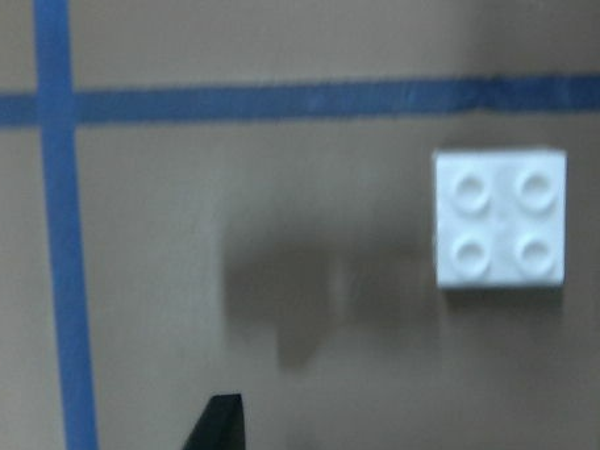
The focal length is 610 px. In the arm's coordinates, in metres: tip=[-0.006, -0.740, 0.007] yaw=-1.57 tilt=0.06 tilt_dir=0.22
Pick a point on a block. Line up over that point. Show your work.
Block: at (500, 199)
Spot straight below the gripper: (426, 374)
Gap right in the picture ~ 0.018 m
Gap up in the picture ~ 0.053 m
Picture right, in the arm's axes = (cos(yaw), sin(yaw)) = (cos(-1.57), sin(-1.57)) = (0.001, -1.000)
Picture up, in the arm's axes = (-sin(yaw), cos(yaw)) = (1.000, 0.001)
Move = gap right * picture right + gap up * picture up = 0.018 * (0.001, -1.000) + 0.053 * (1.000, 0.001) = (0.053, -0.018) m
Goal = tip + move = (-0.006, -0.740) + (0.053, -0.018) = (0.047, -0.758) m
Distance to move = sqrt(0.053**2 + (-0.018)**2) = 0.056 m
Lined up before the move (within 0.02 m)? 0.056 >= 0.02, so no
